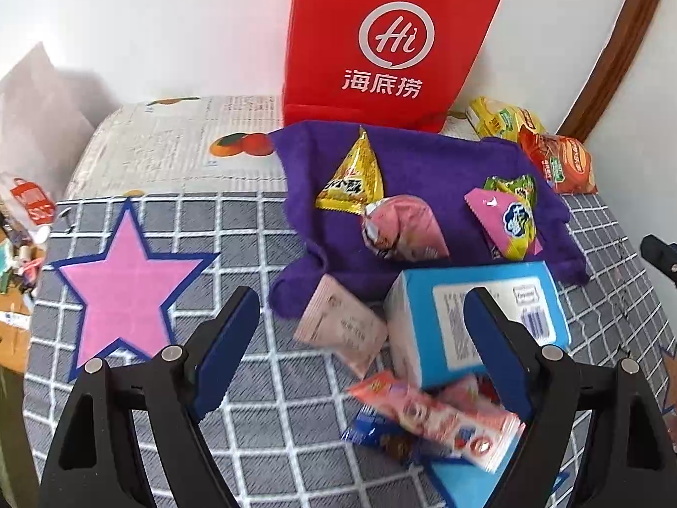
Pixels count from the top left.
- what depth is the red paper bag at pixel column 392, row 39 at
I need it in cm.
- 28.9 cm
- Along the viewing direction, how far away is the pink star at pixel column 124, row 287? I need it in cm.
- 20.3 cm
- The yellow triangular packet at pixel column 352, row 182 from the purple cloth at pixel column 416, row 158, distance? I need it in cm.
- 12.7 cm
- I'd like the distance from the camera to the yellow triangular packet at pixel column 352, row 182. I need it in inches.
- 11.6 in
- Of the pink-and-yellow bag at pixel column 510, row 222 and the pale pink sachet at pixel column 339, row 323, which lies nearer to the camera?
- The pale pink sachet
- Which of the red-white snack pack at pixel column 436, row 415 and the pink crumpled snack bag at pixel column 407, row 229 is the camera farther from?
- The pink crumpled snack bag
